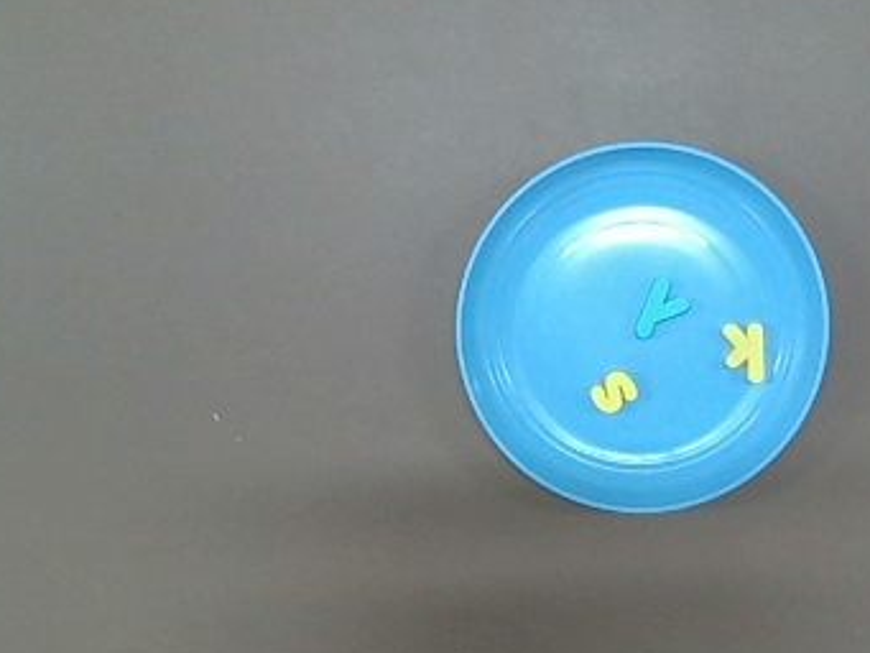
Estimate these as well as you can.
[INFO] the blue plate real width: 0.196 m
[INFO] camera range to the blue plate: 0.538 m
